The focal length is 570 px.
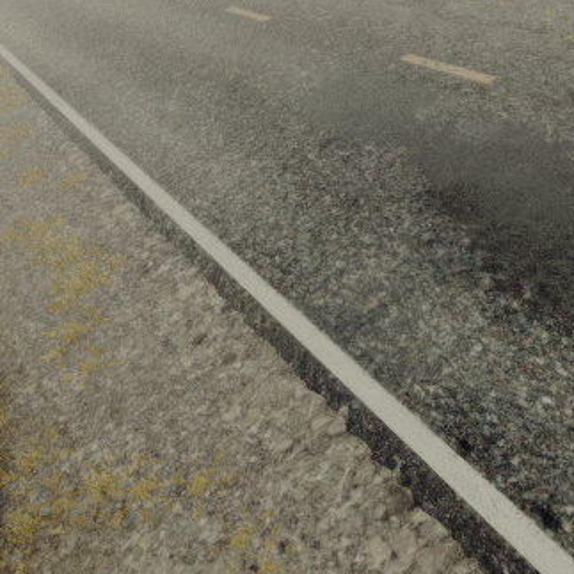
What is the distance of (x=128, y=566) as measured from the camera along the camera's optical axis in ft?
13.2

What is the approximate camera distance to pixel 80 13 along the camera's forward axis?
528 inches

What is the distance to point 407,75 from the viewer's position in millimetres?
6750

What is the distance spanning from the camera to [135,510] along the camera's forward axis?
14.0 ft

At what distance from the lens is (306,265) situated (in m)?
5.11

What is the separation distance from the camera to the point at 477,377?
3859 mm

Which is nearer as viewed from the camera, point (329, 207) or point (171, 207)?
point (329, 207)

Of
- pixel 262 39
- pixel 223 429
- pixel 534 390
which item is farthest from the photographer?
pixel 262 39

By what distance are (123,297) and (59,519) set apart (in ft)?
6.85

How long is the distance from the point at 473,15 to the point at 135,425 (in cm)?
679

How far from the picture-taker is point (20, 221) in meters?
7.44

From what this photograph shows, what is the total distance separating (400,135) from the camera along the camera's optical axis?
5907mm

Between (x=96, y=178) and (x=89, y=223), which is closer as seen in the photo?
(x=89, y=223)

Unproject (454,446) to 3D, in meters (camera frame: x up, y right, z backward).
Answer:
(-0.96, 1.05, -3.64)

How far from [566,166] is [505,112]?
1.12m

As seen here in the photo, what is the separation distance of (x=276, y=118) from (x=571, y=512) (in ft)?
17.6

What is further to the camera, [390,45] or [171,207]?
[390,45]

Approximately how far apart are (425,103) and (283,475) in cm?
425

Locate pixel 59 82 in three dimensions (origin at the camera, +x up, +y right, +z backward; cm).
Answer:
(381, -417, -1044)

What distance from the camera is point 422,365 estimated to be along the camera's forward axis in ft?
13.4

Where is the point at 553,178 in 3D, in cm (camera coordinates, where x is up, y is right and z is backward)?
(96, 237, -476)

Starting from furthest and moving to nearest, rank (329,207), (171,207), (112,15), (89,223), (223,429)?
(112,15) > (89,223) > (171,207) > (329,207) > (223,429)

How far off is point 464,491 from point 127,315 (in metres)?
3.50
